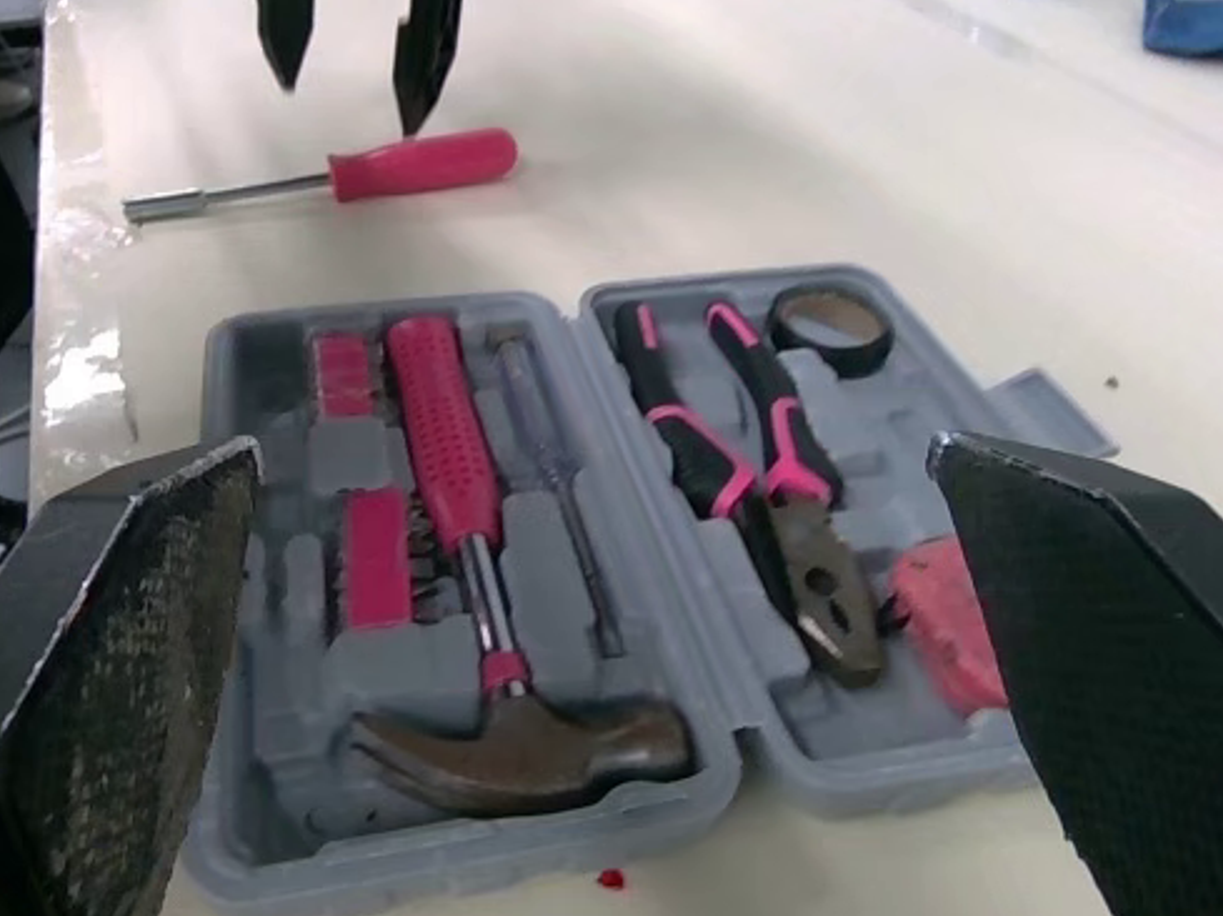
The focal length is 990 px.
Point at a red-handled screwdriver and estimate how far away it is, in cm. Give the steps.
Position in the image: (461, 158)
Opposite edges: (123, 209), (517, 150)
Size in pixels = √((517 − 123)² + (209 − 150)²) = 398 px
Physical size ≈ 17.7 cm
Distance = focal length × physical size ÷ size in pixels = 990 × 17.7 ÷ 398 = 44.0 cm
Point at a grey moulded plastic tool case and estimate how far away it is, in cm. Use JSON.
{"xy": [298, 834], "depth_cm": 21.4}
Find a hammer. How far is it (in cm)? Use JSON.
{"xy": [533, 759], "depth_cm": 21.6}
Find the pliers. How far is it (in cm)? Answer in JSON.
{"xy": [779, 506], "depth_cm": 27.7}
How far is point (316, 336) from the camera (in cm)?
33.6
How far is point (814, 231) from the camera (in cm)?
43.8
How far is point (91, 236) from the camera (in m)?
0.42
